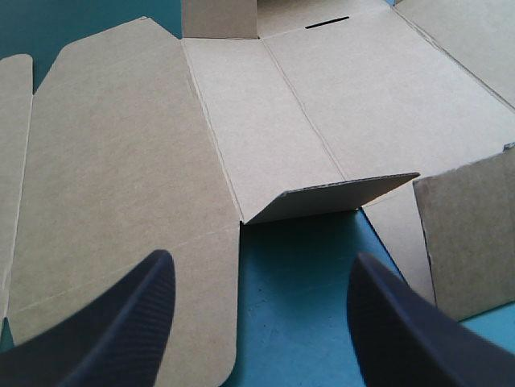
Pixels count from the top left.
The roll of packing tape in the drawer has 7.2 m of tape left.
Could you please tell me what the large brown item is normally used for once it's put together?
It is normally used as a box for packing, storing or shipping things.
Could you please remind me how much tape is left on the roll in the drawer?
7.2 m
how far in front of the tool tip is the box @ 265,122, along the approach
[cm] Number only.
28.8
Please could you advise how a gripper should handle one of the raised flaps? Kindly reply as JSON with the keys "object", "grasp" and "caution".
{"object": "raised cardboard flap", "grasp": "pinch the free edge lightly between the two fingers", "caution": "fold along the crease and avoid bending or tearing the cardboard"}
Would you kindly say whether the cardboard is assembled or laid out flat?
It is unfolded and laid out mostly flat, with some flaps sticking up.
